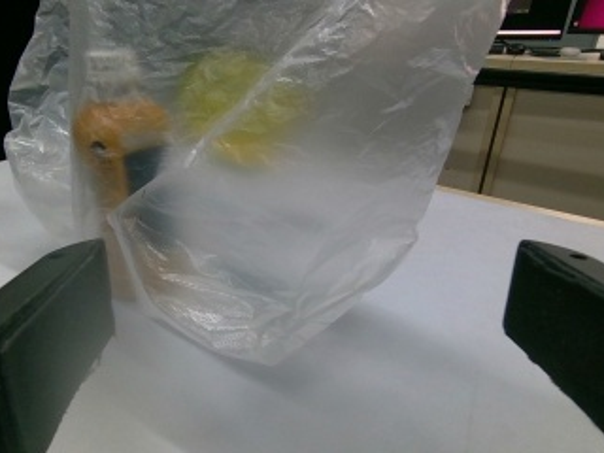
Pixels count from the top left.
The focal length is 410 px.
Of the surface at (576, 363) and the surface at (151, 416), the more distant from the viewpoint is the surface at (151, 416).
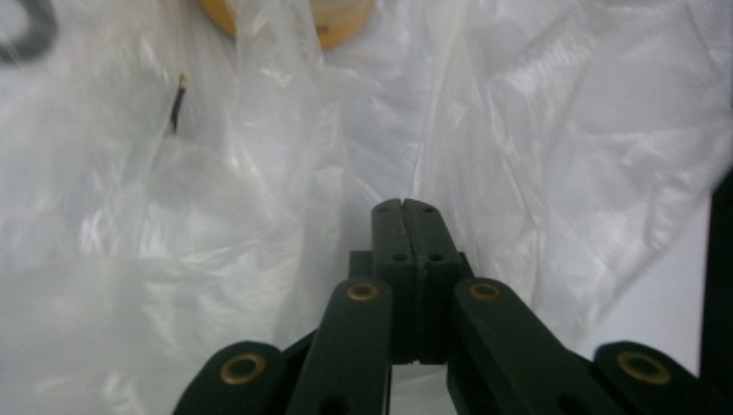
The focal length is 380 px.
Of the surface at (478, 355) and the surface at (426, 237), the more distant from the viewpoint is the surface at (426, 237).
